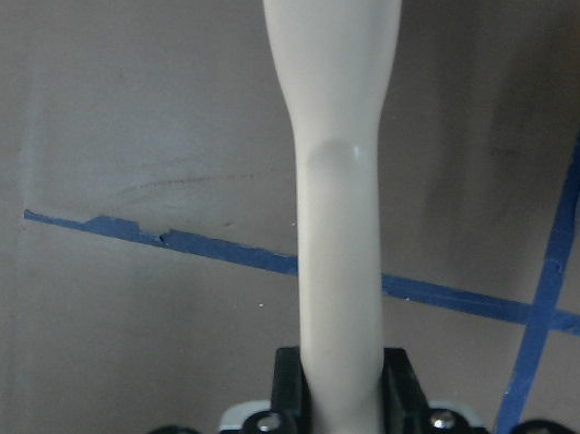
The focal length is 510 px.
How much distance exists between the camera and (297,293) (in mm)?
246

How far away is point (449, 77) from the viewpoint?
0.211 metres

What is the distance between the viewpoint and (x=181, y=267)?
0.252 meters

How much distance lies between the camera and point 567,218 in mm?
218

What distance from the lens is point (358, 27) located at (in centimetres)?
13.4

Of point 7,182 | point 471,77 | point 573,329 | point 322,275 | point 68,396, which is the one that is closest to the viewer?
point 322,275

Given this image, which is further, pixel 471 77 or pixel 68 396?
pixel 68 396

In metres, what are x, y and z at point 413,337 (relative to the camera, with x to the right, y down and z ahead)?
(0.058, 0.057, 0.242)

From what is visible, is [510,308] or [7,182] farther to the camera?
[7,182]

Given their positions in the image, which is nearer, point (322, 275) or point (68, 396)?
point (322, 275)

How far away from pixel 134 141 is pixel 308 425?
156 mm

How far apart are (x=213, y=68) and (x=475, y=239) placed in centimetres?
13.9

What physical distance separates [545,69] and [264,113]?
0.119 meters

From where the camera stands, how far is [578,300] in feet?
0.741

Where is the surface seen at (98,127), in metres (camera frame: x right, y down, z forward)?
(-0.090, -0.042, 0.242)

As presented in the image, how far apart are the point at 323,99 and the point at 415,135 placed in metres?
0.093

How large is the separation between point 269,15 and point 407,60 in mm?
90

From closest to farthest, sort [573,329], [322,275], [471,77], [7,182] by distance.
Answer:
[322,275] < [471,77] < [573,329] < [7,182]

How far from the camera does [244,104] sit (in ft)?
0.745

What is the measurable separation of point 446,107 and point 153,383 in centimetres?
19.9

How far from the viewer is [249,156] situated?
23.3 cm

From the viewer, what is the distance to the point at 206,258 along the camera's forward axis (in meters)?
0.248

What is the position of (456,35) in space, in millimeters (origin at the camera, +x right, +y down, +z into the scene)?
(68, -75, 206)
